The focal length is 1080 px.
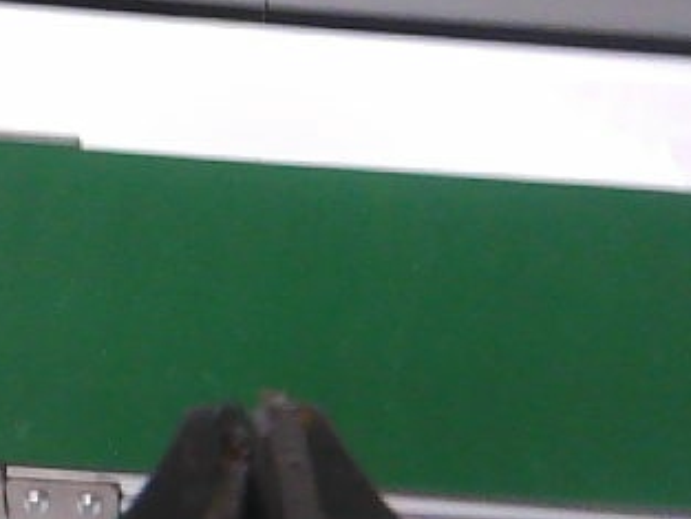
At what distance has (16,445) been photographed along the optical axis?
12.67 inches

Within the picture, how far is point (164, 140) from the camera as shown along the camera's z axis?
52.8 cm

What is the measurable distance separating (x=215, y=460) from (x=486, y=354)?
0.900ft

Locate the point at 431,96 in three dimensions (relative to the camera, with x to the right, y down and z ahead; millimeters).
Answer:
(46, -88, 587)

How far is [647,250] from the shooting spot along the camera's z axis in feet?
1.369

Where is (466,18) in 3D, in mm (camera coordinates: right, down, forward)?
(68, -137, 620)

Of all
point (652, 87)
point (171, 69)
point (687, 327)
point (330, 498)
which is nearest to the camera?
point (330, 498)

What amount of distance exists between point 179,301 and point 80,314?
3.4 cm

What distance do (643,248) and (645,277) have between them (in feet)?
0.051

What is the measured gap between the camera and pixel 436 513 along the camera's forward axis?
0.332m

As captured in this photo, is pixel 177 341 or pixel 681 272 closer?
pixel 177 341

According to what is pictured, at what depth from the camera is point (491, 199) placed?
0.426 metres

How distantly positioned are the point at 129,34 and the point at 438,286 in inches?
11.09

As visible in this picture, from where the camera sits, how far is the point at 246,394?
34.7 cm

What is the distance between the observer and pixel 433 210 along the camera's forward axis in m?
0.418

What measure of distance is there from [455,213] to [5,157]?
0.573ft

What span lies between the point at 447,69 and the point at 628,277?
23.4cm

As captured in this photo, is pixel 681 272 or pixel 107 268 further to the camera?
pixel 681 272

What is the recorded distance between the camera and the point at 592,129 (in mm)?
584

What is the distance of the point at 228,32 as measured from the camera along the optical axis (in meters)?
0.602

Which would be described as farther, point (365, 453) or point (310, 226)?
point (310, 226)

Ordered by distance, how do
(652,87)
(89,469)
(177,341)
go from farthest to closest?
(652,87) > (177,341) > (89,469)

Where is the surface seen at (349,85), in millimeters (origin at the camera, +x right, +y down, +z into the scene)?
(2, -94, 583)
